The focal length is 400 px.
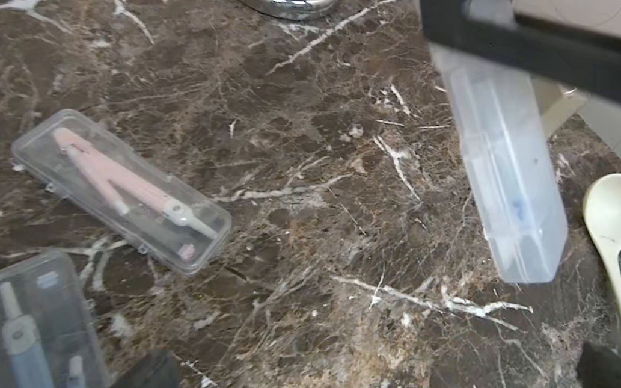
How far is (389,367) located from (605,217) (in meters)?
0.27

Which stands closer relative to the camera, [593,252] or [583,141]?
[593,252]

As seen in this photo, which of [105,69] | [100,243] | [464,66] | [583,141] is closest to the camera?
[464,66]

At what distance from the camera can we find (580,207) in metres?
0.39

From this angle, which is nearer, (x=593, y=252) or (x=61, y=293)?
(x=61, y=293)

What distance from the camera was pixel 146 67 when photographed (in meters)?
0.35

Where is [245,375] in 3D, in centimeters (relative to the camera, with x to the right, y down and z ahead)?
(-3.5, 9.9, 26.6)

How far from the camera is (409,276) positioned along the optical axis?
0.32 metres

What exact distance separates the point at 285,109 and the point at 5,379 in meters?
0.24

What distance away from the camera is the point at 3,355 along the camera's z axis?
24.2cm

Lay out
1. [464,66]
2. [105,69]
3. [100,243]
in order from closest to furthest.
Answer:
[464,66] → [100,243] → [105,69]

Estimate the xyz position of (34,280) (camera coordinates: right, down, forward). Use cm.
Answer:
(-14.8, 4.2, 25.9)

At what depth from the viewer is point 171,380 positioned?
0.11m

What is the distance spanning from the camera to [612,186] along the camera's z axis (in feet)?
1.15

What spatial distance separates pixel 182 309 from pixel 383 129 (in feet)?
0.72

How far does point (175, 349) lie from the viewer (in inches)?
10.46

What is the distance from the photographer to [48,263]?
264mm

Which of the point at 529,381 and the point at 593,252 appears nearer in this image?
the point at 529,381

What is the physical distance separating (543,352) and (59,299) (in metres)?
0.33

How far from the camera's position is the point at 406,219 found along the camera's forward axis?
0.34 metres

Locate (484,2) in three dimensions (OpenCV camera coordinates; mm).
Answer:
(54, -55, 113)

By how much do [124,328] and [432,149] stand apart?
0.909 feet
